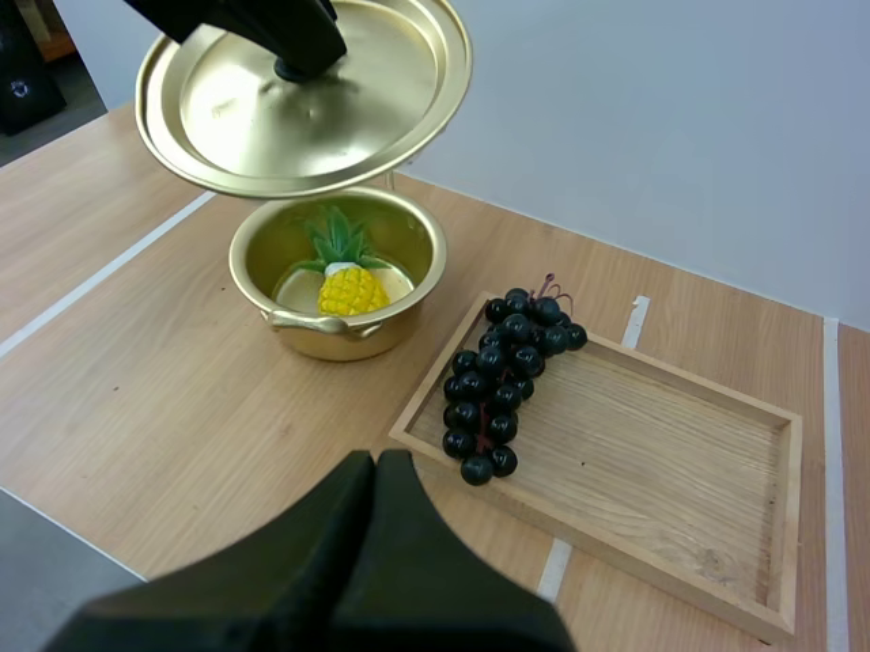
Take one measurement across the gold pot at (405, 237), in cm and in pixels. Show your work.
True size: about 15.0 cm
Opposite edges: (243, 294), (445, 256)
Apparent size = sqrt((445 - 243)^2 + (294 - 256)^2) = 206 px
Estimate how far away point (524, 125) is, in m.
0.50
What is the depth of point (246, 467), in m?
0.37
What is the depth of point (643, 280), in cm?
51.1
